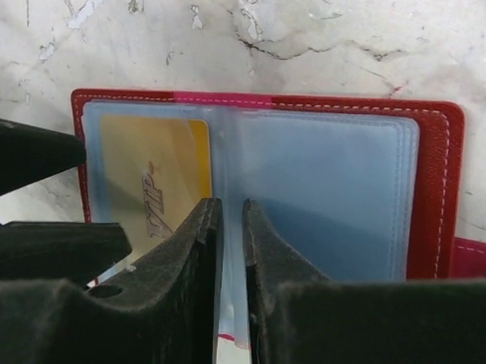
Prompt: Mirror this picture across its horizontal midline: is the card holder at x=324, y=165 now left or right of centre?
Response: right

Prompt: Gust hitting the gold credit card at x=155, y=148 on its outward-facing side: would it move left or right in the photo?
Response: right

